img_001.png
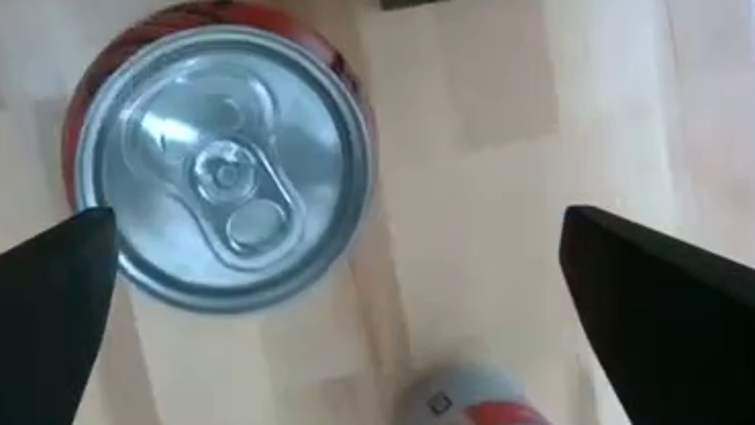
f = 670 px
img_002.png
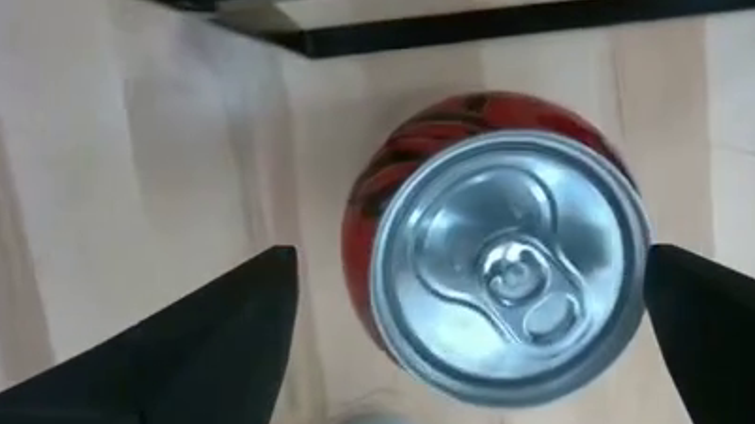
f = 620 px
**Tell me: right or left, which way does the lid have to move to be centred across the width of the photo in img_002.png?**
Left.

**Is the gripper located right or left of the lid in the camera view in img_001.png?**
Right.

